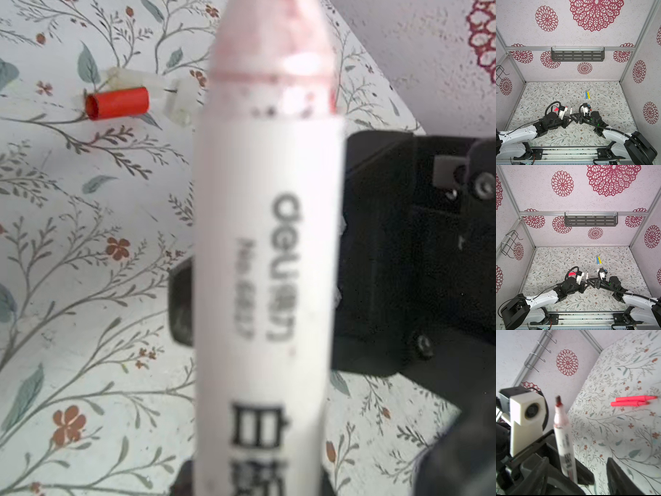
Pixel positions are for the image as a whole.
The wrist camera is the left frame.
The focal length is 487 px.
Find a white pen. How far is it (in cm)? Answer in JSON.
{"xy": [267, 267], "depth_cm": 4.9}
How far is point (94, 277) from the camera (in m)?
0.26
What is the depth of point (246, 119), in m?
0.05
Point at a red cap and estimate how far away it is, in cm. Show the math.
Pixel: (117, 103)
Endpoints: (84, 107), (150, 100)
Size in the image = √((150 − 84)² + (107 − 100)²) = 66 px
Physical size ≈ 4.0 cm
Depth = focal length × physical size ÷ size in the image = 487 × 4.0 ÷ 66 = 29.5 cm
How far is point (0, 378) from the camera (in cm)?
20.9
